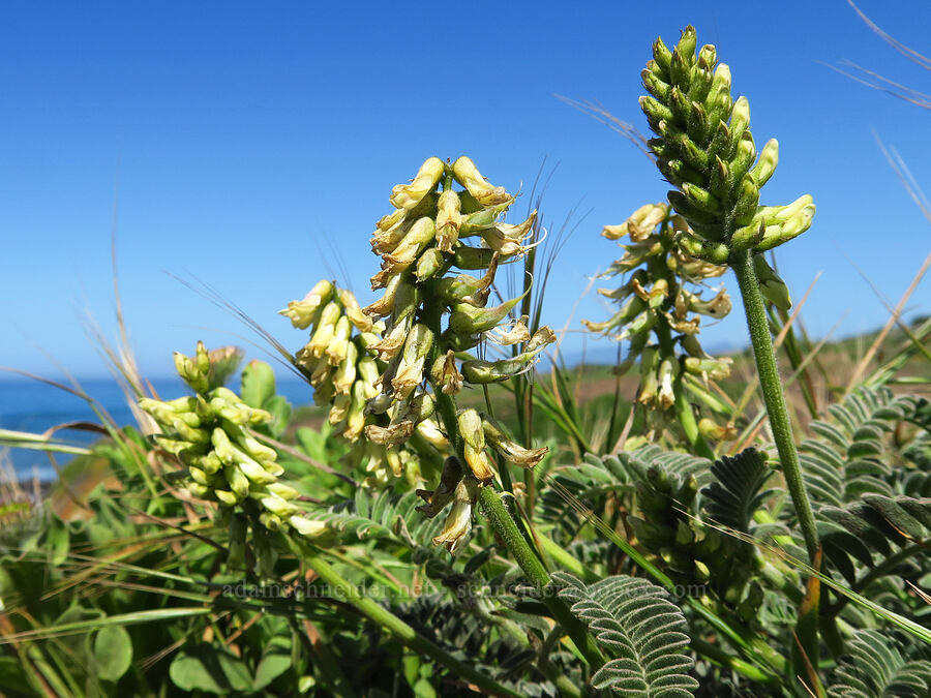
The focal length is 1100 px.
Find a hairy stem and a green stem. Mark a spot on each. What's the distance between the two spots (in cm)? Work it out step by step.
Hairy stem: pixel (774, 396), depth ~ 17.7 cm
Green stem: pixel (505, 515), depth ~ 17.2 cm
Offset in the image plane ~ 4.7 cm
Depth offset = 17.7 - 17.2 = 0.5 cm
Total distance = sqrt(offset in the image plane**2 + depth offset**2) = sqrt(4.7**2 + 0.5**2) = 4.7 cm
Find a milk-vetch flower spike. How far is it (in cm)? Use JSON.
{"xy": [713, 155], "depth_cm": 17.2}
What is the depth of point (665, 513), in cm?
20.8
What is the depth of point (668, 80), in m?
0.177
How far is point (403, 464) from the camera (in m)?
0.243
